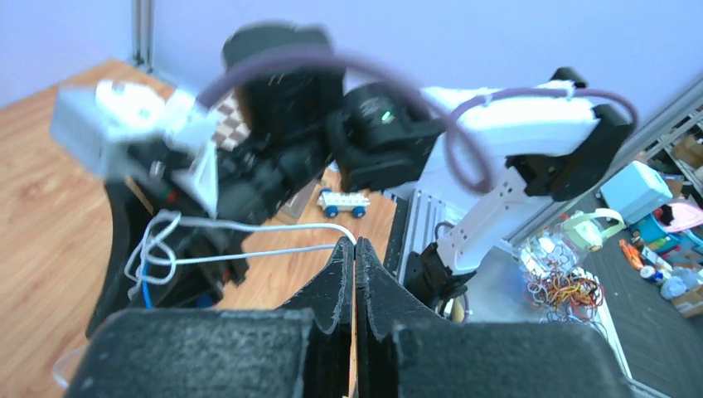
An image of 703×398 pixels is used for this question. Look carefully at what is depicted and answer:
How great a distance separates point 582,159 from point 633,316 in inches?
111.74

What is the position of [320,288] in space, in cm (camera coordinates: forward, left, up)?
(9.1, 0.9, -2.2)

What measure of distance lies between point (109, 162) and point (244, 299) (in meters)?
0.428

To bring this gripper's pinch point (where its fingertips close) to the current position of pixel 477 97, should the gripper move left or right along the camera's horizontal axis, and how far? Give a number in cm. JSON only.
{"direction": "right", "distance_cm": 10.9}

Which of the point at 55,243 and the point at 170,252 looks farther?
the point at 55,243

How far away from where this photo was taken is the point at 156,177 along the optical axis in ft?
0.600

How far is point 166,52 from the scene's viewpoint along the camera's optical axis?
83.1 cm

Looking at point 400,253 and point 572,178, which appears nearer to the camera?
point 572,178

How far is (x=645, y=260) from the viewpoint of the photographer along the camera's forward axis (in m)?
3.043

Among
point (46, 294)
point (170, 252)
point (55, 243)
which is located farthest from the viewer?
point (55, 243)

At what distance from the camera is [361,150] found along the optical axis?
0.264 meters

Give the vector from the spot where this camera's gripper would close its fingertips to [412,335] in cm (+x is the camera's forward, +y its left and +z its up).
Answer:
(-11.5, -0.7, 0.5)

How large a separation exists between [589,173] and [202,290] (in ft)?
1.308

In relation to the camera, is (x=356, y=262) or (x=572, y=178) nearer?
(x=356, y=262)

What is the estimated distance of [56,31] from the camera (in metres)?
0.613

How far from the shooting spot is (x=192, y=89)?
0.881 m

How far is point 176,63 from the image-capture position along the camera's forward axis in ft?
2.774

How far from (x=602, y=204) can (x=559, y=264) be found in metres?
3.239

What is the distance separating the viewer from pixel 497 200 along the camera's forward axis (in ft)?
1.551

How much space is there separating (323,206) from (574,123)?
0.484 metres

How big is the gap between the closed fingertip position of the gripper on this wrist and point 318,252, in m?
0.528

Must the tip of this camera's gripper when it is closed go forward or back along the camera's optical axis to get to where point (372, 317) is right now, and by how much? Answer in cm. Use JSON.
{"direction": "back", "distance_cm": 7.9}

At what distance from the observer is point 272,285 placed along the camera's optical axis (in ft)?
1.917

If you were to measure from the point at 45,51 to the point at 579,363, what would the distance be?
2.793 feet

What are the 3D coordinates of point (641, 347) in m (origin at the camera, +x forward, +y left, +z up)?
(2.287, -1.830, -0.933)

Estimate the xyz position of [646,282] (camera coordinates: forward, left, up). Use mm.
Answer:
(2869, -2337, -647)

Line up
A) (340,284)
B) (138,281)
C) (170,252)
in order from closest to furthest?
(340,284) → (170,252) → (138,281)
